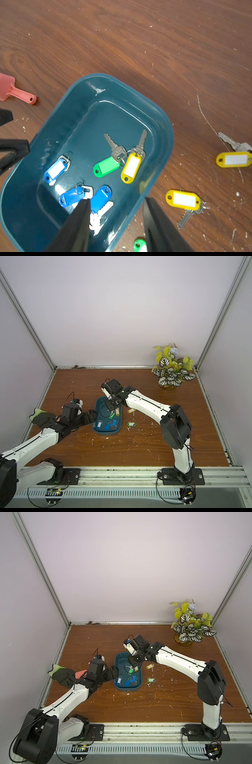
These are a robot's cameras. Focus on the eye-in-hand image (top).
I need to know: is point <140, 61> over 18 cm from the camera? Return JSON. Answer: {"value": true}
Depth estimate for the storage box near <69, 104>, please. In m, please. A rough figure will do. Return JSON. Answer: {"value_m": 0.22}
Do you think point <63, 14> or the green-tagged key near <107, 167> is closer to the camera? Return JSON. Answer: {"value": "green-tagged key near <107, 167>"}
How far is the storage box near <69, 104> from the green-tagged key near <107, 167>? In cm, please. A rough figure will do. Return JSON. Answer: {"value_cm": 12}
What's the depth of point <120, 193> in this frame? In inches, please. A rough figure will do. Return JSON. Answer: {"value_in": 9}
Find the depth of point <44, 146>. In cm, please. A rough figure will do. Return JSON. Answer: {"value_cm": 22}
